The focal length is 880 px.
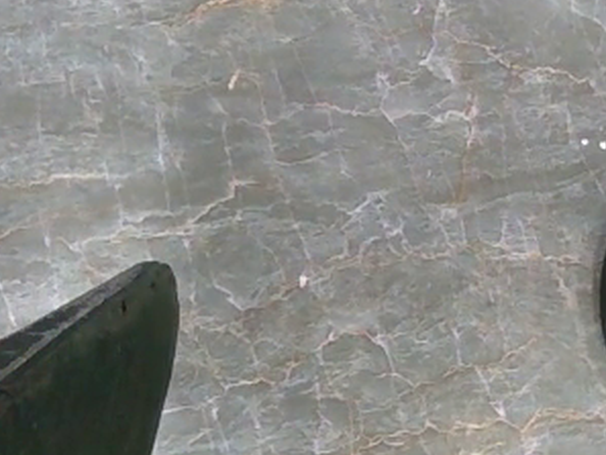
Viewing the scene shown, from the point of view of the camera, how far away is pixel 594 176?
0.313 metres

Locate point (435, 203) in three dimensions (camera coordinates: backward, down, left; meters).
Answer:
(-0.306, -0.009, -0.047)

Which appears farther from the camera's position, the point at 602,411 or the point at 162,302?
the point at 602,411

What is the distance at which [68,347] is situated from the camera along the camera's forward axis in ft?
0.369

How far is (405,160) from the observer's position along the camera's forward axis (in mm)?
307

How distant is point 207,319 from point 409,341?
6.7 cm

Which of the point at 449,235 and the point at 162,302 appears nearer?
the point at 162,302

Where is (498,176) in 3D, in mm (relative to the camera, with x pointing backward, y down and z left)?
(-309, -18, -70)

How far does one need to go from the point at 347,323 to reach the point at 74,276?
8.8 cm

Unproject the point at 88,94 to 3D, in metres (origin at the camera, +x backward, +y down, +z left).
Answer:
(-0.300, -0.044, 0.069)

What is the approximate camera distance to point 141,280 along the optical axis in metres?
0.140

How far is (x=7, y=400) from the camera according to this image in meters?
0.098

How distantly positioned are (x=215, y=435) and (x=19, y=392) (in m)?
0.194

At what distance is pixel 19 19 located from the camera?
0.987ft

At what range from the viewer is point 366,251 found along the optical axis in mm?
301

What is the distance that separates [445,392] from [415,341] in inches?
0.79

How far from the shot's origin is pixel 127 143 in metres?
0.299

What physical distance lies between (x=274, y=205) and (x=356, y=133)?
1.48 inches

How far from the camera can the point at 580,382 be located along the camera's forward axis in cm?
30.2

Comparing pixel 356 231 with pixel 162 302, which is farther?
pixel 356 231

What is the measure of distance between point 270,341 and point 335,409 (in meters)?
0.031
